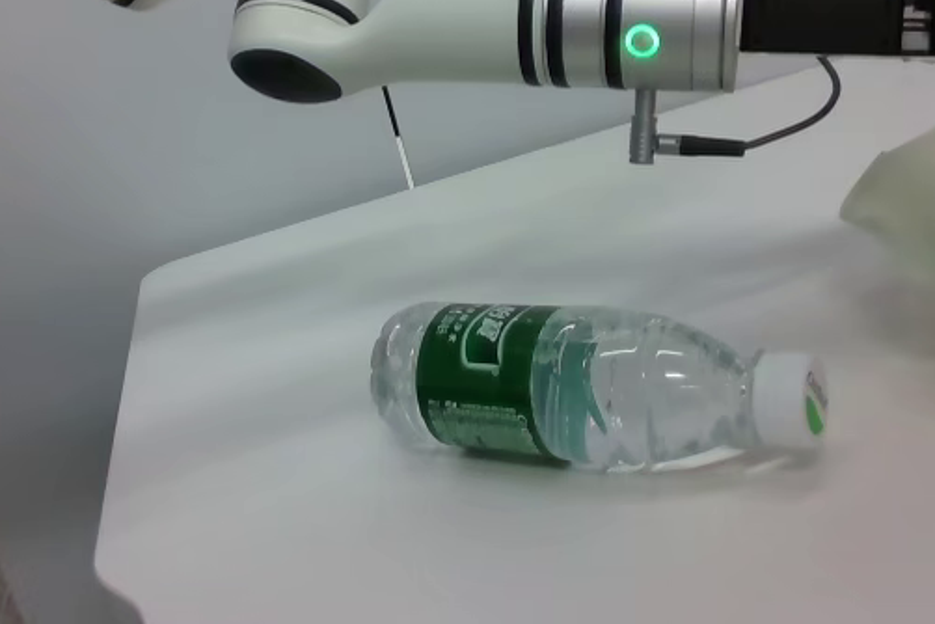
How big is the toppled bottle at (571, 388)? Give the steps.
True span ≈ 18.0 cm
Edge pixels: (372, 378), (826, 401)
Apparent span = √((826 - 372)² + (401 - 378)²) = 455 px
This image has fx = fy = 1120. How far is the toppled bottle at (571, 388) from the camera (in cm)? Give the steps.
Distance from the camera = focal length × true span / apparent span = 1120 × 18.0 / 455 = 44.3 cm
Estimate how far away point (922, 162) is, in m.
0.516
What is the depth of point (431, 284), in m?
0.664
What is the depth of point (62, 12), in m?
0.802
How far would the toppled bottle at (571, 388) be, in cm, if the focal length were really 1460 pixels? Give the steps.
Distance from the camera = focal length × true span / apparent span = 1460 × 18.0 / 455 = 57.8 cm
